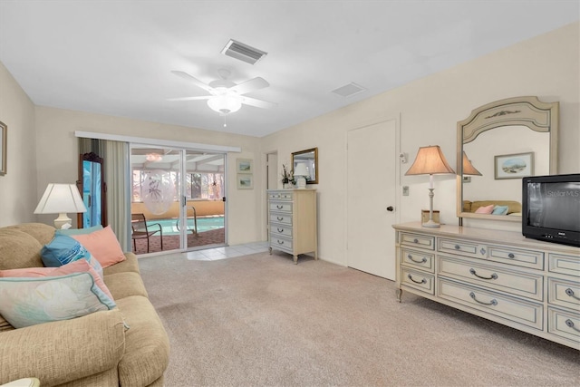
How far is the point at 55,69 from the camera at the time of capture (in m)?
2.51

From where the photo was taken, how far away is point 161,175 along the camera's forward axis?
456 centimetres

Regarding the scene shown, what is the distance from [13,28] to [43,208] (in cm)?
162

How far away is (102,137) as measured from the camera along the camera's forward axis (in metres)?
3.87

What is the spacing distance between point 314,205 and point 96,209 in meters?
3.41

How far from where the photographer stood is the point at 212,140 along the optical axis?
503 cm

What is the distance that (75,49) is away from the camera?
85.4 inches

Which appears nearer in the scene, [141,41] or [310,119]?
[141,41]

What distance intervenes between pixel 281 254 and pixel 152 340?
345 centimetres

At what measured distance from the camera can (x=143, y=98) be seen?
3.29 metres

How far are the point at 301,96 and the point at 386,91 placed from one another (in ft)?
3.54

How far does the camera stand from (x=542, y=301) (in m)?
1.66

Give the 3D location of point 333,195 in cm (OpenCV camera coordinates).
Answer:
(70, 3, 398)

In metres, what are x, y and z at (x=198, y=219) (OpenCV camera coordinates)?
(-1.90, 0.54, 5.17)

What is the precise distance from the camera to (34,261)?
1.53 meters

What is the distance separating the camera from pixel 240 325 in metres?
2.10

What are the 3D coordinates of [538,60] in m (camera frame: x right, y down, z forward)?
(2.04, -1.09, 2.05)

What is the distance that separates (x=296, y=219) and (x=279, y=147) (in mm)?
1808

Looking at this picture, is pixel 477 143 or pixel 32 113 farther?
pixel 32 113

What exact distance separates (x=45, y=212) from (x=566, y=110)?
475 centimetres

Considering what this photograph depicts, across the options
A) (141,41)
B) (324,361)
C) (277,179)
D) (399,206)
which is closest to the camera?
(324,361)

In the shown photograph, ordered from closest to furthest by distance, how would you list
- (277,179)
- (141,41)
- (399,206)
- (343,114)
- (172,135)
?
1. (141,41)
2. (399,206)
3. (343,114)
4. (172,135)
5. (277,179)

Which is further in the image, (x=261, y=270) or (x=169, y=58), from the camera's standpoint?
(x=261, y=270)
